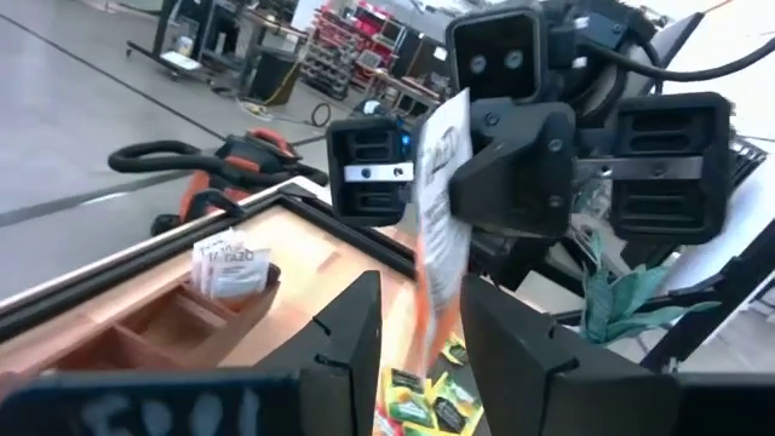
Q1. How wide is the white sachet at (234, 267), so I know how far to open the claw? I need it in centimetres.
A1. 5.8 cm

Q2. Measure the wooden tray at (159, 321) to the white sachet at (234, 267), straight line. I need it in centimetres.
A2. 8.6 cm

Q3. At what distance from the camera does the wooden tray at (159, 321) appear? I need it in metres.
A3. 0.384 m

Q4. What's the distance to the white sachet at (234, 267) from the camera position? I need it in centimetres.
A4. 41.4 cm

